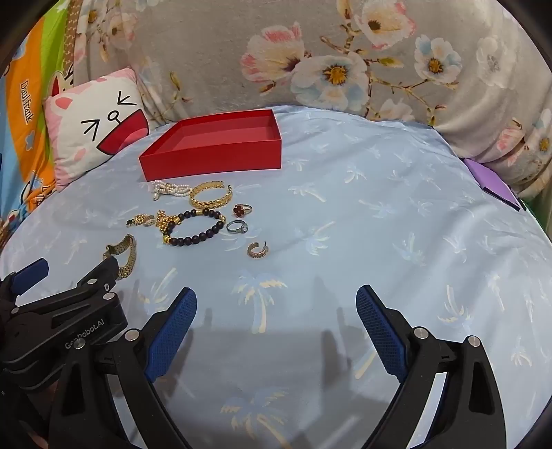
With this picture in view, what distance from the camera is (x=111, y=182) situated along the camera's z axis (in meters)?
0.331

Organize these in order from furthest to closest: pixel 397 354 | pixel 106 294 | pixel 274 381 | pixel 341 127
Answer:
pixel 341 127, pixel 274 381, pixel 106 294, pixel 397 354

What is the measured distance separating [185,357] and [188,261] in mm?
92

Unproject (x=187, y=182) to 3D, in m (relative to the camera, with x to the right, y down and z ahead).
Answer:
(-0.141, -0.077, 0.308)

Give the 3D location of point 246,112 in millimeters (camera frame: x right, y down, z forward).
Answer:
(-76, -300, 469)

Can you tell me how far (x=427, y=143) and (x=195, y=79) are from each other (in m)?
0.709

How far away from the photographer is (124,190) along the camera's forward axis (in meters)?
0.302

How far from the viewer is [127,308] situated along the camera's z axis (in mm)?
144

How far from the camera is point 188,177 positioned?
1.059 feet

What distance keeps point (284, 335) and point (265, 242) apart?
9.4 cm

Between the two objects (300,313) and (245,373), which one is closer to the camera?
(245,373)

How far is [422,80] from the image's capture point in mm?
385

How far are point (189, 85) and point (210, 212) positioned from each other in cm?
54.0

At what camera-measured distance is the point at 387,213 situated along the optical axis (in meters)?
0.241

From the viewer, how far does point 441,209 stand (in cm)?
25.5

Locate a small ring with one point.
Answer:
(237,226)

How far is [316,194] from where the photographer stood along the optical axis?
272 millimetres

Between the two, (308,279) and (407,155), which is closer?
(308,279)
